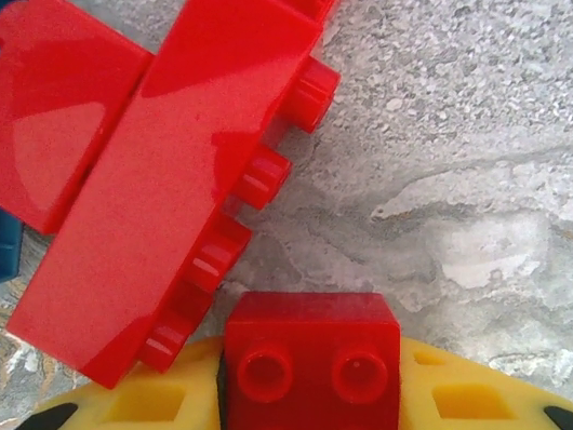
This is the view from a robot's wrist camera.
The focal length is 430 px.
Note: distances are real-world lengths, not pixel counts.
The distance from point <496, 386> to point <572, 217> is 5 centimetres.
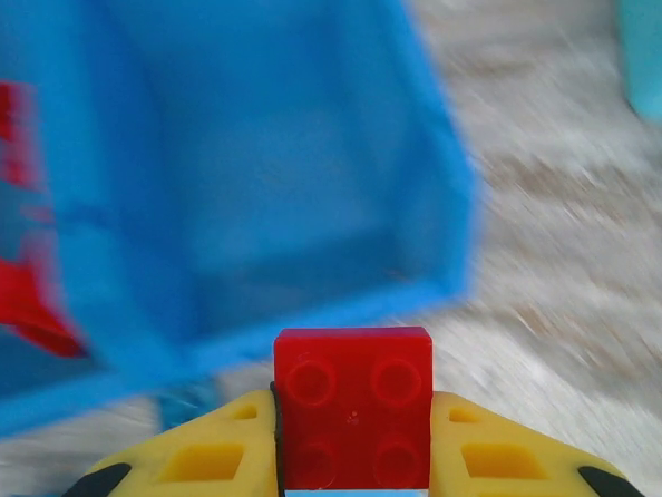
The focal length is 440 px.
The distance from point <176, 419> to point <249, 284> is 8 centimetres.
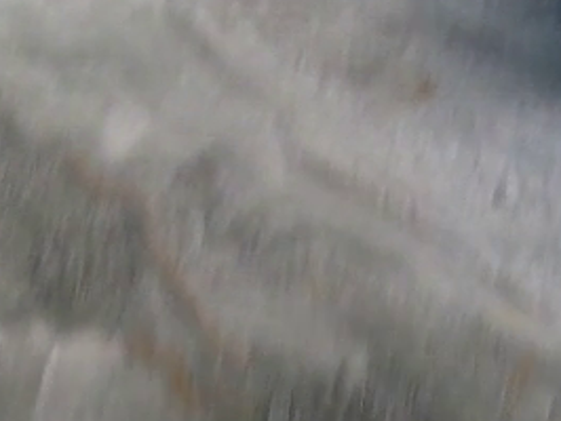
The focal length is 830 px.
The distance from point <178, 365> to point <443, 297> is 5 centimetres.
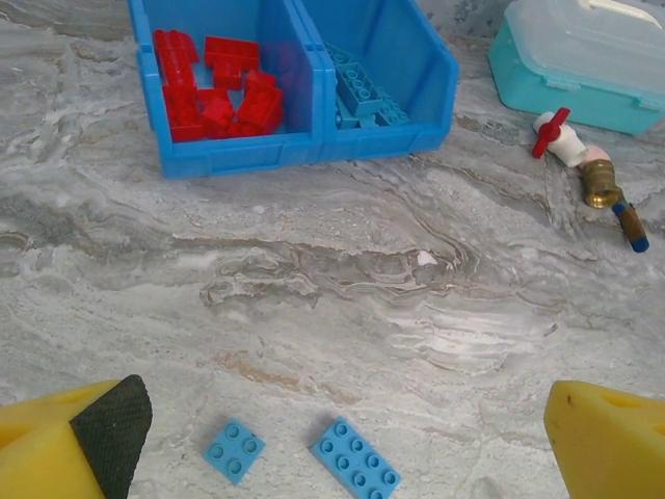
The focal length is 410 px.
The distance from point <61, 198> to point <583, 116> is 69 centimetres.
